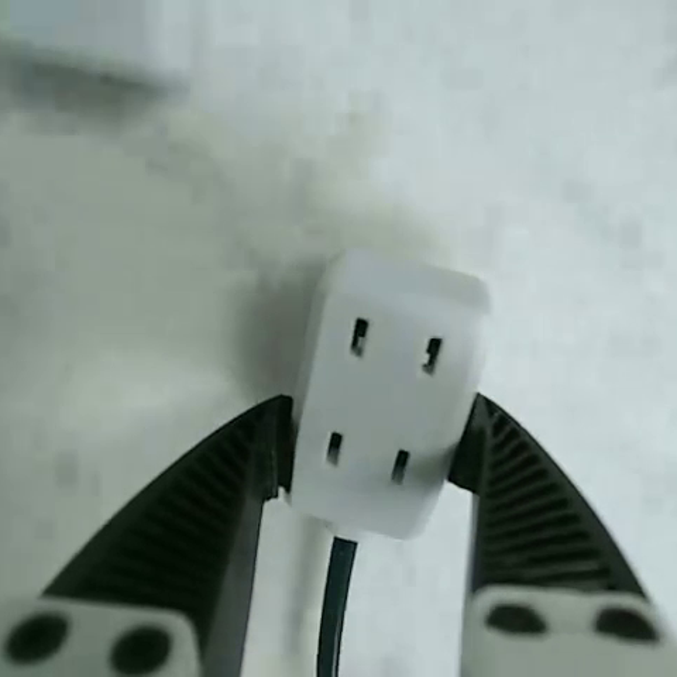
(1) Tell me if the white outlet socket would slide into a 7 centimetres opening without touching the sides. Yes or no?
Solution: Yes.
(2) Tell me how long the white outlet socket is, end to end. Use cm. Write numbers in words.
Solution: Six centimetres.
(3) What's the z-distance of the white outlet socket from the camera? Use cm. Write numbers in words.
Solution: Twelve centimetres.
